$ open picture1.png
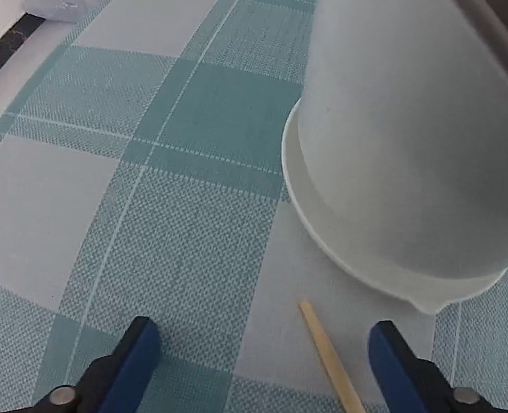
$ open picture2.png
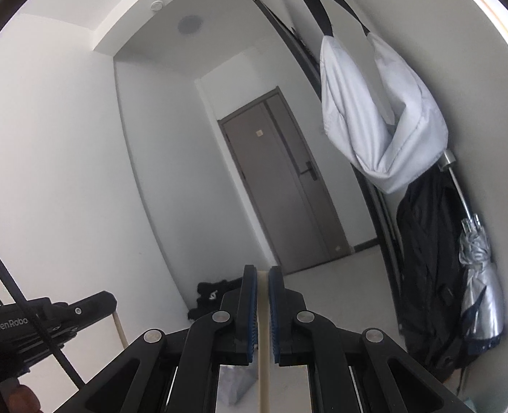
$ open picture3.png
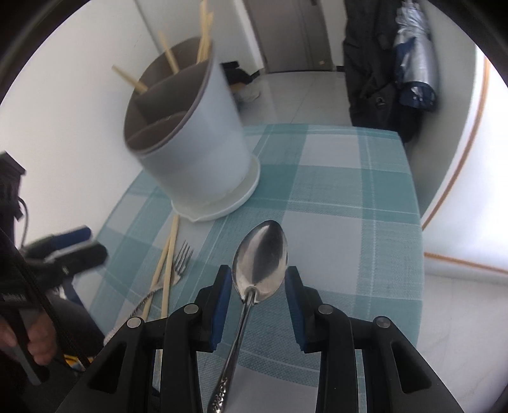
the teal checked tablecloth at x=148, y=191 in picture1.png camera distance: 144 mm
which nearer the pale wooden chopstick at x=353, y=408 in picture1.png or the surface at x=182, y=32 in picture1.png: the pale wooden chopstick at x=353, y=408 in picture1.png
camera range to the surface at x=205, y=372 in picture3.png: 116 mm
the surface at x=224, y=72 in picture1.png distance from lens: 178 mm
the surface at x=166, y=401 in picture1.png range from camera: 107 mm
